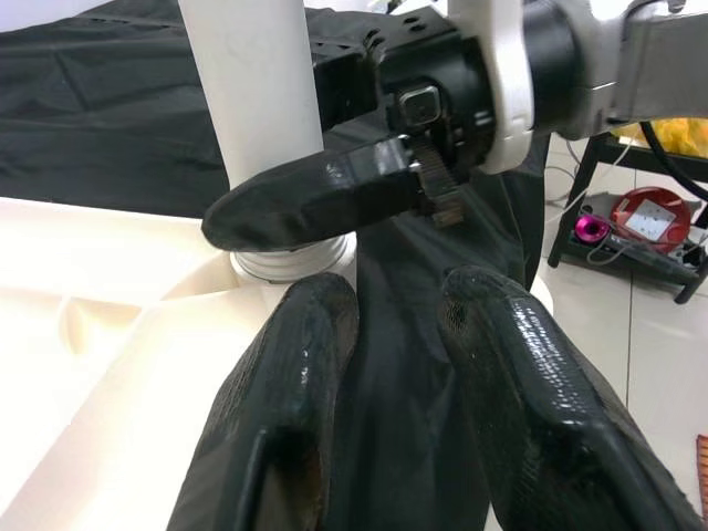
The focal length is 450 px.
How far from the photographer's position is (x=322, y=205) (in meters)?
0.140

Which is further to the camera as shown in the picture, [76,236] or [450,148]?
[76,236]

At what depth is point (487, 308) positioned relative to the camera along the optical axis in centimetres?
7.4

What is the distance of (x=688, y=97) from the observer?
161mm

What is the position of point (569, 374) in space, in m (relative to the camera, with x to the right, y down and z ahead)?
(0.028, 0.015, 0.060)

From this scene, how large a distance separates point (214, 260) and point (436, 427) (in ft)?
0.360

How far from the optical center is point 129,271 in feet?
0.619

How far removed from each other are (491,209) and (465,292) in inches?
7.39

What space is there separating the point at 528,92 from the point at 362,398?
0.124 meters

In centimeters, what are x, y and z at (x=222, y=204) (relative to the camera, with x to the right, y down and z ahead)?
(-4.7, -2.0, 15.7)

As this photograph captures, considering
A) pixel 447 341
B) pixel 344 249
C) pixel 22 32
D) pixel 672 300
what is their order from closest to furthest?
pixel 447 341 < pixel 344 249 < pixel 22 32 < pixel 672 300

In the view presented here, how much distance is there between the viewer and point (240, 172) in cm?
16.9

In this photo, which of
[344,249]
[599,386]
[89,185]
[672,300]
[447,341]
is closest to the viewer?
[599,386]

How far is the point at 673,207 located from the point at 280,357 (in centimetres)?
126.7

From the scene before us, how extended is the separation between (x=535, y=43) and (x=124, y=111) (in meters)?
0.294

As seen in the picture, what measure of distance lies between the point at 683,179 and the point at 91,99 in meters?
0.402

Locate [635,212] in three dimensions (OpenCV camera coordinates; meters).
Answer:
(0.669, -0.121, 1.092)

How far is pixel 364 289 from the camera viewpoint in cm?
21.5

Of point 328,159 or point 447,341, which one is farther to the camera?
point 328,159

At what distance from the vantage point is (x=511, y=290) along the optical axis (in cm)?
7.6

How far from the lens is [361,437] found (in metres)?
0.164

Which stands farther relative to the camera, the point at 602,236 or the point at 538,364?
the point at 602,236

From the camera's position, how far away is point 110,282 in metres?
0.186
